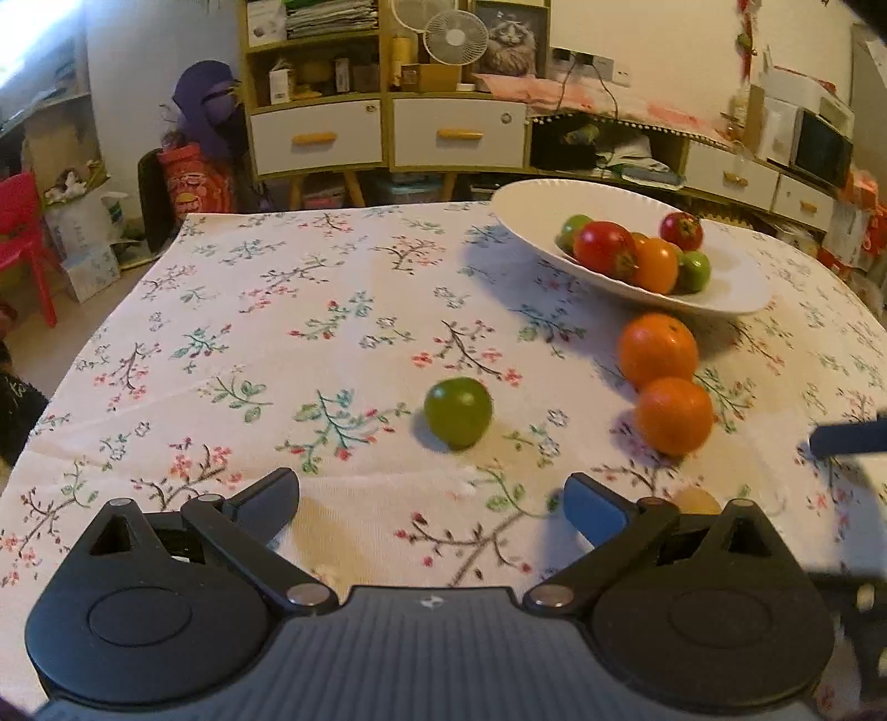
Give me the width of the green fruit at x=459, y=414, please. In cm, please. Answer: 2.8 cm.
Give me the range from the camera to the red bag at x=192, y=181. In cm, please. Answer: 100.2 cm.
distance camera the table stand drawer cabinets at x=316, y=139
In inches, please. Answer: 37.3 in.
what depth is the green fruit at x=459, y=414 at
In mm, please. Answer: 157 mm.
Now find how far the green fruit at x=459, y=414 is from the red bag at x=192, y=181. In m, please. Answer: 1.283 m.
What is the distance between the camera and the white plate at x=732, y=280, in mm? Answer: 235 mm.
